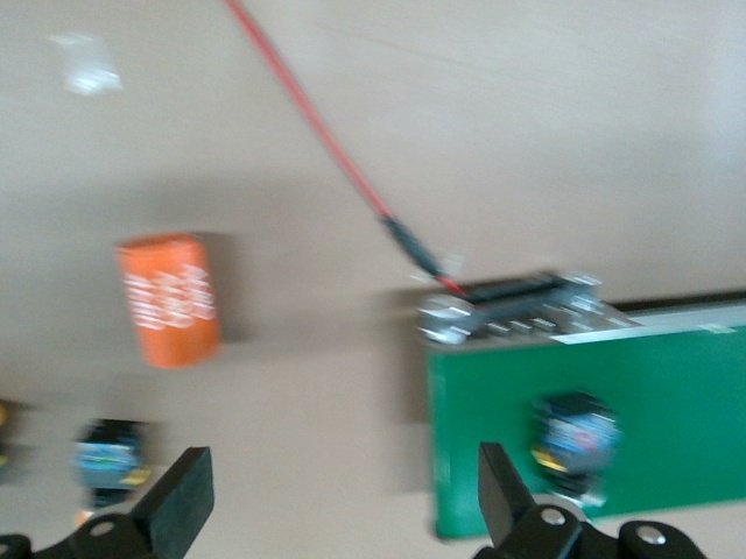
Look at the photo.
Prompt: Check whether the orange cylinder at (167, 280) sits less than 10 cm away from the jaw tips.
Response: no

